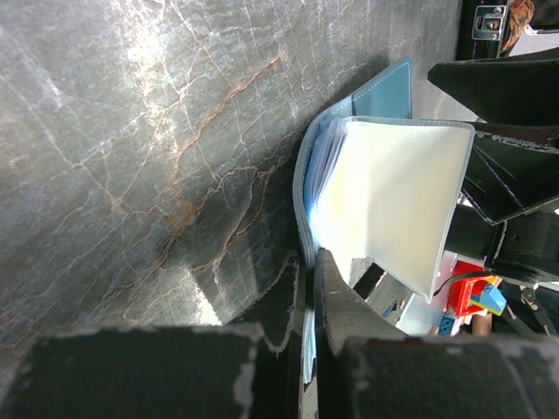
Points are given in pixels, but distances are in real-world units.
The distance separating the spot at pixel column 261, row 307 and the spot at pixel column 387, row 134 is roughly 10.5 centimeters.
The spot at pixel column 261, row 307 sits 8.8 centimeters from the camera.
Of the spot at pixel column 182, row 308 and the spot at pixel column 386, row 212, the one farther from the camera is the spot at pixel column 386, row 212.
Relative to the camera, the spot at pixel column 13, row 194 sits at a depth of 8.3 centimeters.
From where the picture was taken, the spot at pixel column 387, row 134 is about 16.2 centimeters away.
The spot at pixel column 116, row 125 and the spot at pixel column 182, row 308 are 6.6 centimeters apart.
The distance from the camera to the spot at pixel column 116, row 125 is 9.6 centimeters.
